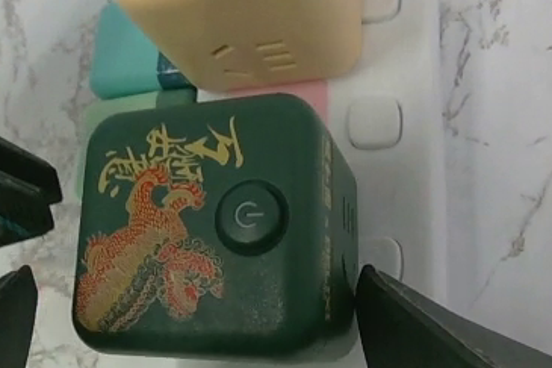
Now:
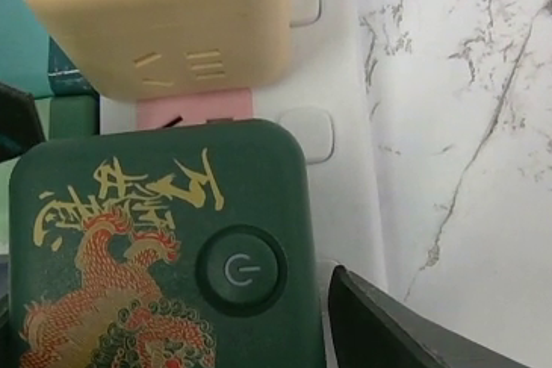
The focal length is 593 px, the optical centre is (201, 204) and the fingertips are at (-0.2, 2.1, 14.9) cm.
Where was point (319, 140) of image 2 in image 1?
[387, 126]
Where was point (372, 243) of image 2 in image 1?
[432, 224]
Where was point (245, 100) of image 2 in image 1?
[321, 90]
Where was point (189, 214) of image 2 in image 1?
[215, 169]
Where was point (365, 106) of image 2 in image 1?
[437, 96]
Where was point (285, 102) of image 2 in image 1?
[356, 91]
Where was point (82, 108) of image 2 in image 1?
[183, 98]
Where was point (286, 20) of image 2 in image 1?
[354, 15]
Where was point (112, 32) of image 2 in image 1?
[185, 27]
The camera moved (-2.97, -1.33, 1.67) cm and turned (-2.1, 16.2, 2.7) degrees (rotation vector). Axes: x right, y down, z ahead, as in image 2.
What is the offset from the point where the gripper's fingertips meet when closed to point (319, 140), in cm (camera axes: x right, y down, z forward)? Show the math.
Same point in image 1: (387, 126)
Lens distortion: small
With the camera's turn undone = (387, 126) rotated by (2.1, -16.2, -2.7) degrees = (210, 103)
Shift in x = 210 - 319 = -109 px
Pixels from centre = 210 - 201 = 9 px
Depth = (focal length · move right - pixels from centre · move ahead) / shift = (593 · (-2.97) - 9 · 1.67) / (-109) = (-1761.21 - 15.03) / (-109) = -1776.24 / (-109) = 16.3 cm
Right of the camera = (x - centre x) · depth / focal length = (319 - 201) · 16.3 / 593 = 3.2 cm
Down from the camera = (y - centre y) · depth / focal length = (140 - 204) · 16.3 / 593 = -1.8 cm
Offset = (right, down, depth) - fingertips = (3.2, -1.8, 16.3) - (-0.2, 2.1, 14.9) = (3.4, -3.9, 1.4) cm
Between the fingers? no
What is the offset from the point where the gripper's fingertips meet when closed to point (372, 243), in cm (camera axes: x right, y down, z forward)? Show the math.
Same point in image 1: (432, 224)
Lens distortion: small
With the camera's turn undone = (432, 224) rotated by (2.1, -16.2, -2.7) degrees = (254, 195)
Shift in x = 254 - 372 = -118 px
Pixels from centre = 254 - 201 = 53 px
Depth = (focal length · move right - pixels from centre · move ahead) / shift = (593 · (-2.97) - 53 · 1.67) / (-118) = (-1761.21 - 88.51) / (-118) = -1849.72 / (-118) = 15.7 cm
Right of the camera = (x - centre x) · depth / focal length = (372 - 201) · 15.7 / 593 = 4.5 cm
Down from the camera = (y - centre y) · depth / focal length = (243 - 204) · 15.7 / 593 = 1.0 cm
Offset = (right, down, depth) - fingertips = (4.5, 1.0, 15.7) - (-0.2, 2.1, 14.9) = (4.7, -1.1, 0.8) cm
Between the fingers? maybe
